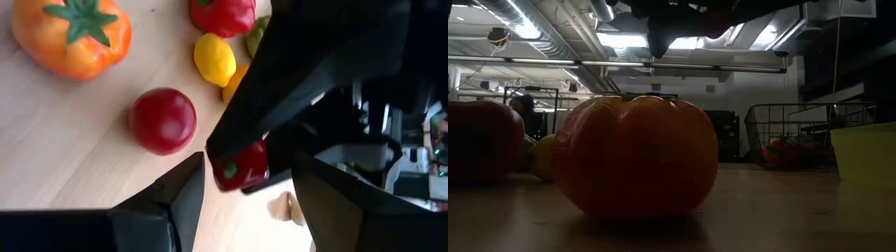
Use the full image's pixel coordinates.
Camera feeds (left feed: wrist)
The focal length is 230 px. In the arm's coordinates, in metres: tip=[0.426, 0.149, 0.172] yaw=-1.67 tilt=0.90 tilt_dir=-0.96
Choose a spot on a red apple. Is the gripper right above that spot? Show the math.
Red apple: pixel (162, 120)
Where the gripper would land: (245, 164)
Gap right in the picture ≈ 0.020 m, ignoring height (the point only appears left of the landing spot because of the viewpoint)
Gap up in the picture ≈ 0.041 m
Picture right, in the arm's axes = (cos(yaw), sin(yaw)) = (cos(-1.67), sin(-1.67)) = (-0.099, -0.995)
Picture up, in the arm's axes = (-sin(yaw), cos(yaw)) = (0.995, -0.099)
Move = gap right × picture right + gap up × picture up = 0.020 × (-0.099, -0.995) + 0.041 × (0.995, -0.099) = (0.039, -0.024) m
Goal = tip + move = (0.426, 0.149) + (0.039, -0.024) = (0.465, 0.125) m
Distance to move = √(0.039² + (-0.024)²) = 0.046 m
Lined up (within 0.02 m)? 0.046 ≥ 0.02, so no
